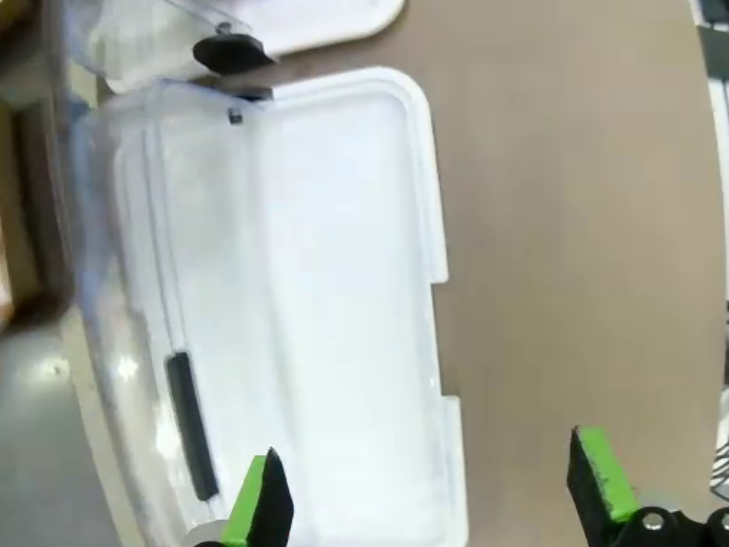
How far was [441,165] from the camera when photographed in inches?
16.54

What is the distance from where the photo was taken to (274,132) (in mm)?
436

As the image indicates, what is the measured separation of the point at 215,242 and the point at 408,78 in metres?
0.226

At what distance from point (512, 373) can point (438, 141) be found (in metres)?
0.207

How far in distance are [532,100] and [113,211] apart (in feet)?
1.066

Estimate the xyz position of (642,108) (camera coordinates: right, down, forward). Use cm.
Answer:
(23.1, -14.2, 37.7)

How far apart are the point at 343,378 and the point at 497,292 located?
15.6 cm

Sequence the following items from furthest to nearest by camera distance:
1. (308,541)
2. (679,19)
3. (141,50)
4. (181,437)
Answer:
(308,541), (141,50), (679,19), (181,437)

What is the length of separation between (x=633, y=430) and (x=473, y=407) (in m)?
0.153

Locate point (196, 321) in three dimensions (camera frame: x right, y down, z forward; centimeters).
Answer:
(-16.2, 4.5, 48.3)

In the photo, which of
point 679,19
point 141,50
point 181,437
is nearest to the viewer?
point 181,437

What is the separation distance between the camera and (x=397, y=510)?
0.463 m

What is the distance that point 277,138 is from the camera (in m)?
0.437

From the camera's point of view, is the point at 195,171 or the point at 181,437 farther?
the point at 195,171

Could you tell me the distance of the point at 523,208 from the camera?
41.1cm

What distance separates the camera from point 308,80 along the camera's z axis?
0.407 m

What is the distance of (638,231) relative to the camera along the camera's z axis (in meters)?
0.393

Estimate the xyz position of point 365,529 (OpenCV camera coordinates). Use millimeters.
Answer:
(0, 252, 470)

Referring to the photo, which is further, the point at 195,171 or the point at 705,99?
the point at 195,171

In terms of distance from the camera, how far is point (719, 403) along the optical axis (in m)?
0.392

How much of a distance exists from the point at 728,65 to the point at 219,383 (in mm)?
658

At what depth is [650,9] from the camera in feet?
1.185

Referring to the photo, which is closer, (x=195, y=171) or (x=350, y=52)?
(x=350, y=52)
